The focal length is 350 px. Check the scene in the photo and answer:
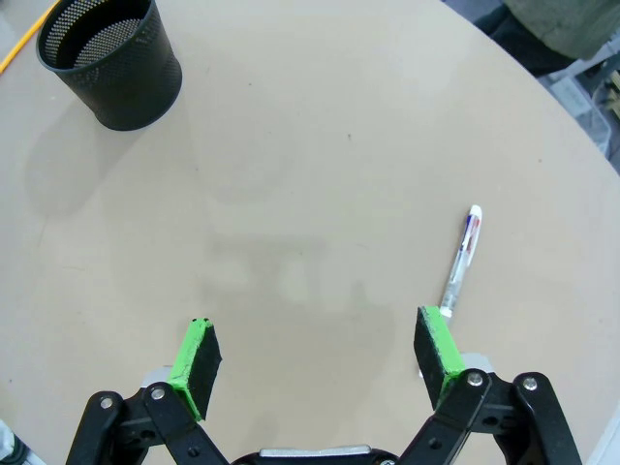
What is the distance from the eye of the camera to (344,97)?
26.0cm

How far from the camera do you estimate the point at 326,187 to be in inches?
9.91

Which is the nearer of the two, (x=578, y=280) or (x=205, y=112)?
(x=205, y=112)

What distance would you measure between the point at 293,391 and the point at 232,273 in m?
0.095

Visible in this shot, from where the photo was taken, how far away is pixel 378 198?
0.841ft

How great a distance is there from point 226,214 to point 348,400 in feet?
0.531

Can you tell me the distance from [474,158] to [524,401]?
242mm

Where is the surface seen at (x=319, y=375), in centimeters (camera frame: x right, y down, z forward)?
(0.6, 9.7, 23.9)

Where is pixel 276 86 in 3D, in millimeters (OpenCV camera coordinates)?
(-26, -118, 253)

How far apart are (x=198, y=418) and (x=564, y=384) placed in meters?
0.351

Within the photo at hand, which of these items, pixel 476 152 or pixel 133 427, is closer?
pixel 133 427

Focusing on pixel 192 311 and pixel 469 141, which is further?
pixel 469 141

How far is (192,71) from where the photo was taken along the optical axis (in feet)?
0.806

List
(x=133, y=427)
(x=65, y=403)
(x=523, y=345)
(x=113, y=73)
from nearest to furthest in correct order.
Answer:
1. (x=133, y=427)
2. (x=113, y=73)
3. (x=65, y=403)
4. (x=523, y=345)

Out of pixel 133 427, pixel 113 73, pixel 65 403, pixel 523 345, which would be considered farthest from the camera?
pixel 523 345

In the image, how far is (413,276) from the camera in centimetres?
25.5

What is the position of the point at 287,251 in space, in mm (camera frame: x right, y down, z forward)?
(-16, 8, 244)

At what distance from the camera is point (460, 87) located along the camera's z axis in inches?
10.90

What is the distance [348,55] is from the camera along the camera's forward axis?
26.4 centimetres

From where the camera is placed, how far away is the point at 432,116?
269mm

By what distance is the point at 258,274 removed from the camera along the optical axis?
0.240 m

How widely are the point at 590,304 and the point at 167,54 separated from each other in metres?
0.442

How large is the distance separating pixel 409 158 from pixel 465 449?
0.256m
